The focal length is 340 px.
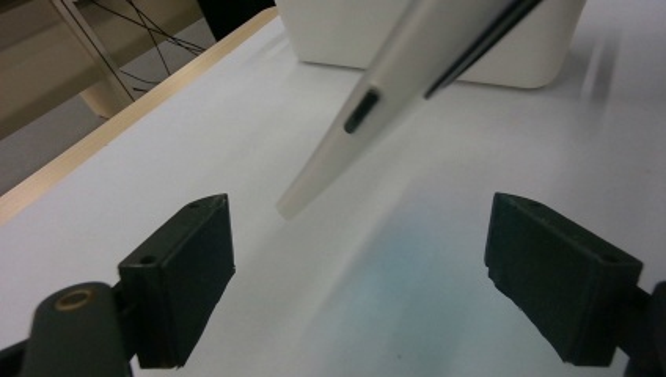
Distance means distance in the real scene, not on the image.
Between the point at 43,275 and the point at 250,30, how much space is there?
43.3 cm

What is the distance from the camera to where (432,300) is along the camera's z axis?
186mm

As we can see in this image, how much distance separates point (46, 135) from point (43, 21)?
0.852 m

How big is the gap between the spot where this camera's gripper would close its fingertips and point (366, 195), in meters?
0.133

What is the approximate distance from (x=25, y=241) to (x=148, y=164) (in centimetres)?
11.1

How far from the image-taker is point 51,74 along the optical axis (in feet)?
4.218

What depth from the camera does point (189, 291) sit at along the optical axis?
7.8cm

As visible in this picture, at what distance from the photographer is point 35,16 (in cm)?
119.7

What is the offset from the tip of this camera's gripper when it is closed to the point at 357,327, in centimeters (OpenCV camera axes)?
(0.3, 6.7, 7.0)

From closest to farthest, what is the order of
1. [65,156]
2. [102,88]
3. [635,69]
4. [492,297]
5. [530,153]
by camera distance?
[492,297]
[530,153]
[635,69]
[65,156]
[102,88]

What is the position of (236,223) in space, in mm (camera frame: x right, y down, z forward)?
(-71, 26, 251)

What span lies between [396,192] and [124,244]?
207 millimetres

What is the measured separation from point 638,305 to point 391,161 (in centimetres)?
20.3

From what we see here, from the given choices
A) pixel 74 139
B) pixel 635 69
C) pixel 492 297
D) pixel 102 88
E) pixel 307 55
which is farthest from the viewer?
pixel 74 139

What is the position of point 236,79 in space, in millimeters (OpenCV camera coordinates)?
(-116, -132, 409)

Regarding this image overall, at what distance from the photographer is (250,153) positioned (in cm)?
30.5

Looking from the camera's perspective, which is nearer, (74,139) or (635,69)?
(635,69)

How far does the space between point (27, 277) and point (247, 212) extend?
16.9cm

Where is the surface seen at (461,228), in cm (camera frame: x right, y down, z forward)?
(8.0, 2.5, 21.3)

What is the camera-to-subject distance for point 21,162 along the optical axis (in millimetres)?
1677

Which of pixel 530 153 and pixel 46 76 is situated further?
pixel 46 76

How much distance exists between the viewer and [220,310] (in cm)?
20.5

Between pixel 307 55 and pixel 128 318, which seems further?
pixel 307 55

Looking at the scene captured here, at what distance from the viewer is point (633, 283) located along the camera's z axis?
6.7cm

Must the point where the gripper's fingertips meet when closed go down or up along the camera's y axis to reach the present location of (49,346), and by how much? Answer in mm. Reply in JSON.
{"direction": "down", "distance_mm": 17}

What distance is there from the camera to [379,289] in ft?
0.642

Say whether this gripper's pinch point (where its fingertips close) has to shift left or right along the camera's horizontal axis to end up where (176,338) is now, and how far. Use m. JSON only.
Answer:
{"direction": "left", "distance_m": 0.043}
